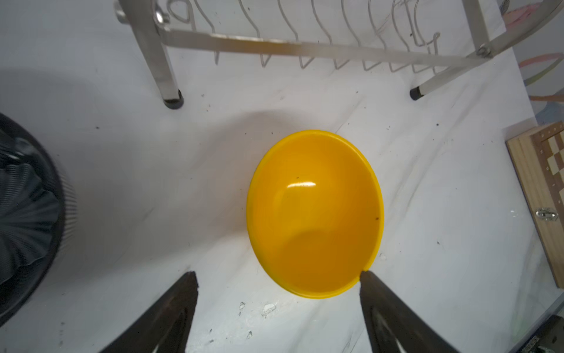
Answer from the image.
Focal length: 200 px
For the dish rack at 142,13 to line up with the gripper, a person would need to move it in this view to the right.
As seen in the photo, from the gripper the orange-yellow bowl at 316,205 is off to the right.
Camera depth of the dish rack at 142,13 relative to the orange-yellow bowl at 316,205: closer.
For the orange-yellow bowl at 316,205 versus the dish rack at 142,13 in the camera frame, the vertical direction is down.
